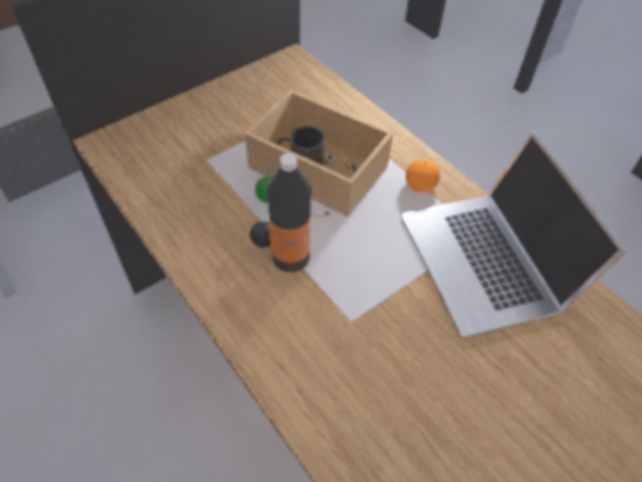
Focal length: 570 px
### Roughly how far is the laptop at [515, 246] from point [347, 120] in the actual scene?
1.6 ft.

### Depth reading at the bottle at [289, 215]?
3.7 ft.

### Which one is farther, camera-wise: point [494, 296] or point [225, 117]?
Point [225, 117].

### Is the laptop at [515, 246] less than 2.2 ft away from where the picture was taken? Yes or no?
No.

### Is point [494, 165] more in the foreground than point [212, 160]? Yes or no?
No.

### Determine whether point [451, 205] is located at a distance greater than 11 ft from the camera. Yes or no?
No.

